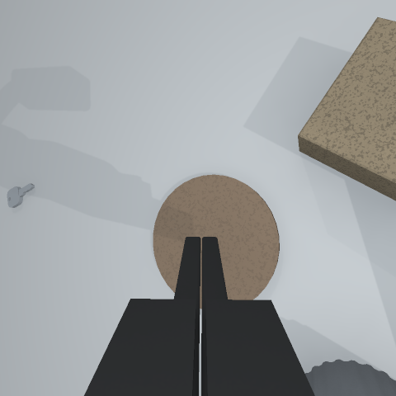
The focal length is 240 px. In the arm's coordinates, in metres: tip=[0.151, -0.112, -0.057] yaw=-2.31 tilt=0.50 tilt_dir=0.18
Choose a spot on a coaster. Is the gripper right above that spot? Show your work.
Coaster: pixel (223, 219)
Where the gripper would land: (215, 247)
Error right in the picture ≈ 0.006 m
Error up in the picture ≈ 0.017 m
Picture right, in the arm's axes = (cos(yaw), sin(yaw)) = (cos(-2.31), sin(-2.31)) = (-0.674, -0.739)
Picture up, in the arm's axes = (-sin(yaw), cos(yaw)) = (0.739, -0.674)
Move = error right · picture right + error up · picture up = 0.006 · (-0.674, -0.739) + 0.017 · (0.739, -0.674) = (0.009, -0.016) m
Goal = tip + move = (0.151, -0.112) + (0.009, -0.016) = (0.160, -0.128) m
Length of the move = √(0.009² + (-0.016)²) = 0.018 m
Lined up (within 0.02 m)? 0.018 < 0.02, so yes
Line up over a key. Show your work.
Key: pixel (17, 195)
Where the gripper would land: (215, 247)
Error right in the picture ≈ -0.215 m
Error up in the picture ≈ 0.041 m
Picture right, in the arm's axes = (cos(yaw), sin(yaw)) = (cos(-2.31), sin(-2.31)) = (-0.674, -0.739)
Picture up, in the arm's axes = (-sin(yaw), cos(yaw)) = (0.739, -0.674)
Move = error right · picture right + error up · picture up = -0.215 · (-0.674, -0.739) + 0.041 · (0.739, -0.674) = (0.175, 0.131) m
Goal = tip + move = (0.151, -0.112) + (0.175, 0.131) = (0.326, 0.019) m
Length of the move = √(0.175² + 0.131²) = 0.219 m
Lined up already (within 0.02 m)? 0.219 ≥ 0.02, so no
